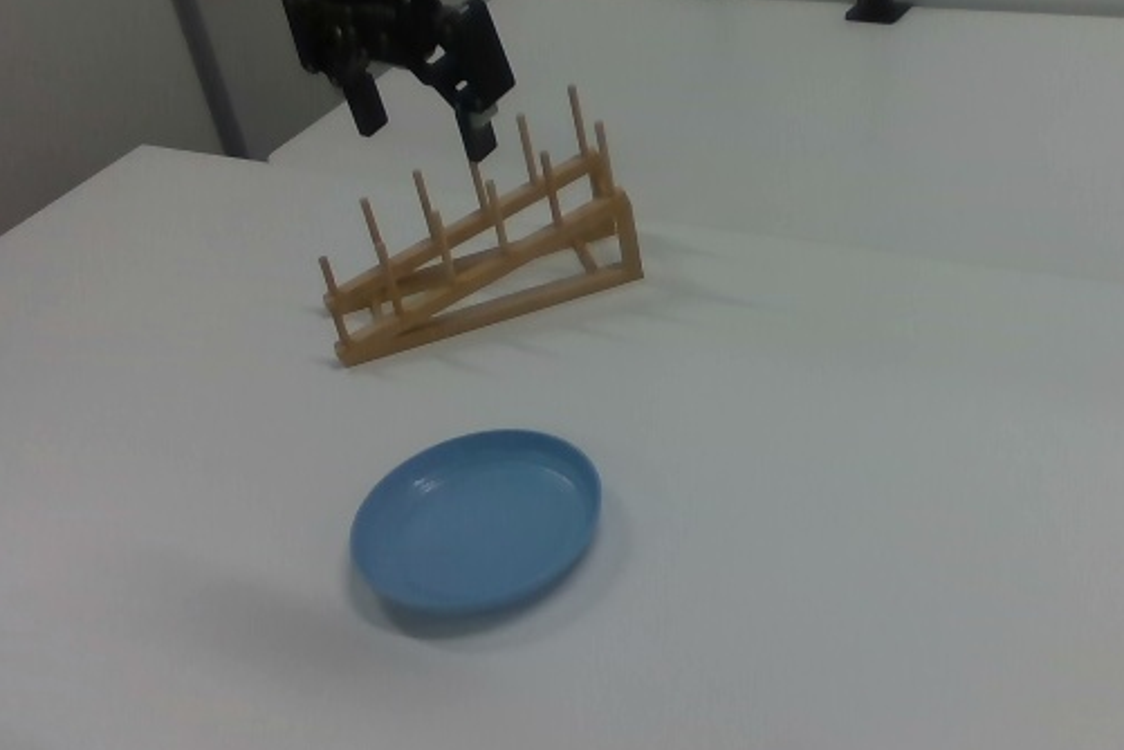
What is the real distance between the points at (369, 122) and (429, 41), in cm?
10.7
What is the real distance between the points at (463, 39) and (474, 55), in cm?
1.2
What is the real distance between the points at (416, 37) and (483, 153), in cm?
8.3
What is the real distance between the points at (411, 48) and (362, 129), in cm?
10.2
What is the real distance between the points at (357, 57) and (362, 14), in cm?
4.4
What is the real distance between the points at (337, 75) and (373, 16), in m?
0.07
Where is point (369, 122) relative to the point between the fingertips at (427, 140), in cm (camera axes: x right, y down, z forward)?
-4.0, -1.3, 1.3
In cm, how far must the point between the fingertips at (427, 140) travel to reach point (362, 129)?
4.6
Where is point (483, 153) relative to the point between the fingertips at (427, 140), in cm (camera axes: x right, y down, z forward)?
4.0, 1.2, -3.3
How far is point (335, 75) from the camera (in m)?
0.85
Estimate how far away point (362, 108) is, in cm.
87.0
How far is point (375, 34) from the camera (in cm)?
79.3
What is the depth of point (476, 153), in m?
0.83
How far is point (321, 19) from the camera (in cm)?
83.5
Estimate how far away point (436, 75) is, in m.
0.80
